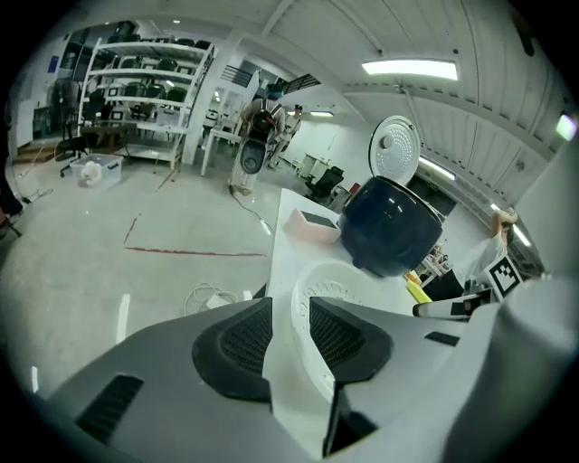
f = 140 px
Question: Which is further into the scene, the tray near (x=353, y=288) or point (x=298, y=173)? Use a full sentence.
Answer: Of the tray near (x=353, y=288) and point (x=298, y=173), the camera is farther from point (x=298, y=173).

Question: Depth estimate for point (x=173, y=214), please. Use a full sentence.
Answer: Point (x=173, y=214) appears at a camera distance of 106.6 centimetres.

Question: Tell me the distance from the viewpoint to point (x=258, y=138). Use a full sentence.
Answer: The estimated depth of point (x=258, y=138) from the camera is 149.6 centimetres.

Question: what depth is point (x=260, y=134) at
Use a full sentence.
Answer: From the lens, point (x=260, y=134) is about 147.3 centimetres away.

